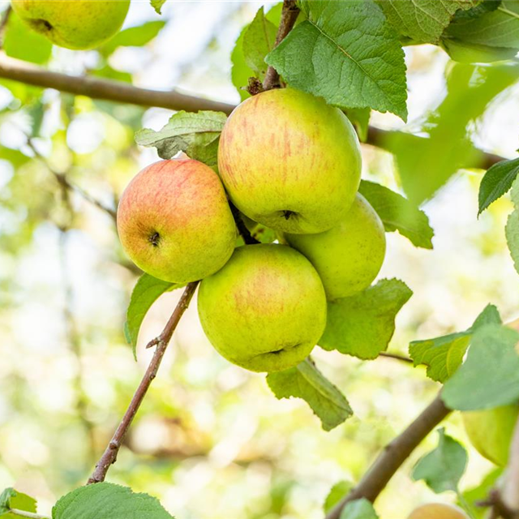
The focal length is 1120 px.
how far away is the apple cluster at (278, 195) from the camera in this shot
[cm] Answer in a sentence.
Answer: Along the camera's viewing axis, the apple cluster at (278, 195) is 50.9 cm out.
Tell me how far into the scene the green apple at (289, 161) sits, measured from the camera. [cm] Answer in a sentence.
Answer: Looking through the camera, the green apple at (289, 161) is about 50.5 cm away.
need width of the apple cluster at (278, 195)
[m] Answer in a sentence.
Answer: The real width of the apple cluster at (278, 195) is roughly 0.127 m.
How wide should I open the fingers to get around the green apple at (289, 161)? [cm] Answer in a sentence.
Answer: The true width of the green apple at (289, 161) is 6.9 cm.
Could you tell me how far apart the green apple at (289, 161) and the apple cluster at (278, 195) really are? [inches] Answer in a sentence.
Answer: The green apple at (289, 161) and the apple cluster at (278, 195) are 0.6 in apart.
